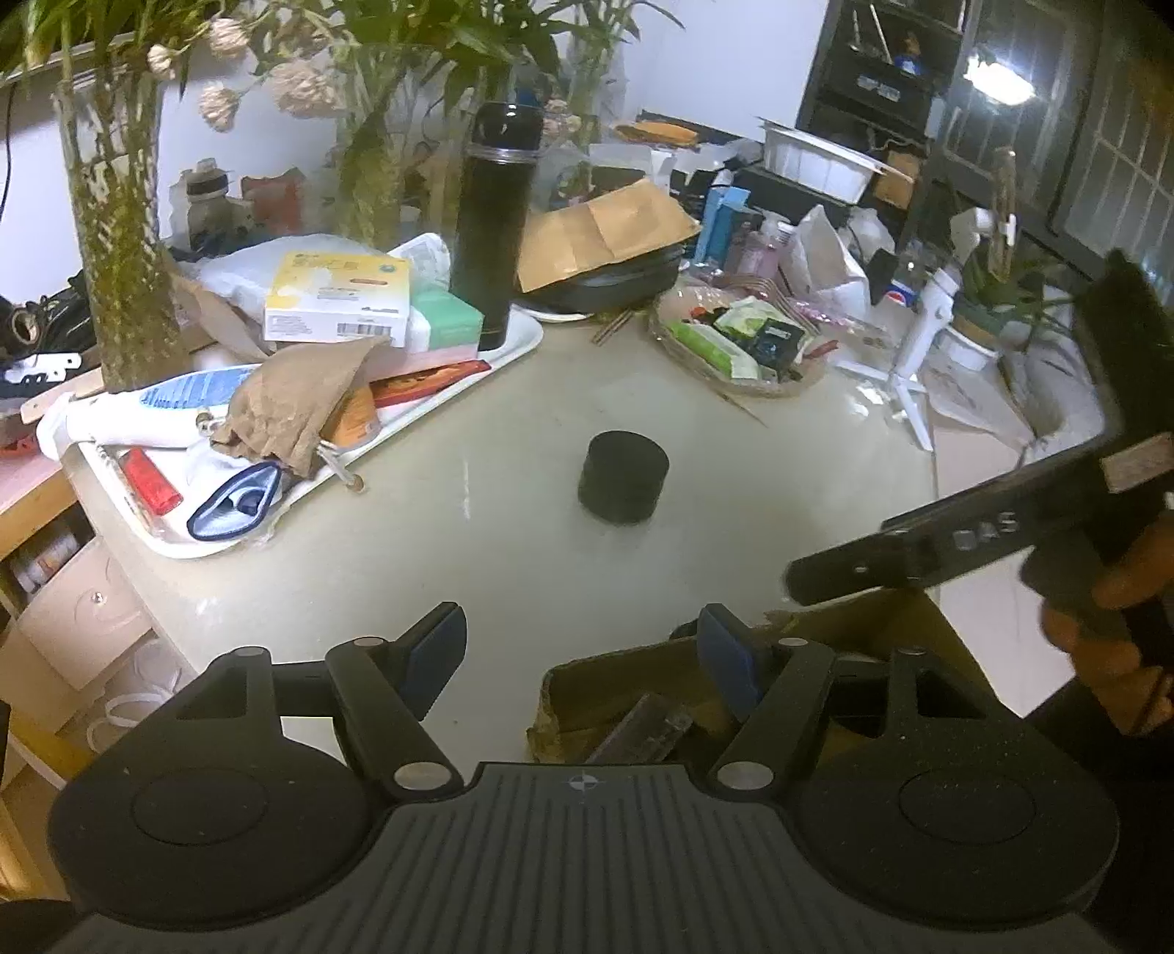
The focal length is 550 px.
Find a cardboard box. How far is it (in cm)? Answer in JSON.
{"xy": [609, 679], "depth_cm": 22.2}
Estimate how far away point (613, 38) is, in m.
0.605
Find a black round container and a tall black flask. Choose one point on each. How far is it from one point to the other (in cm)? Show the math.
Black round container: at (624, 477), depth ≈ 35.5 cm
Tall black flask: at (495, 220), depth ≈ 43.4 cm
Difference in the image plane ≈ 25.0 cm
Depth difference = 43.4 - 35.5 = 7.9 cm
Distance = √(difference in the image plane² + depth difference²) = √(25.0² + 7.9²) = 26.2 cm
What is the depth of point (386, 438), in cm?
37.1
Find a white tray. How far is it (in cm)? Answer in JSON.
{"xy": [524, 333], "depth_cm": 53.7}
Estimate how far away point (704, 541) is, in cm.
38.4
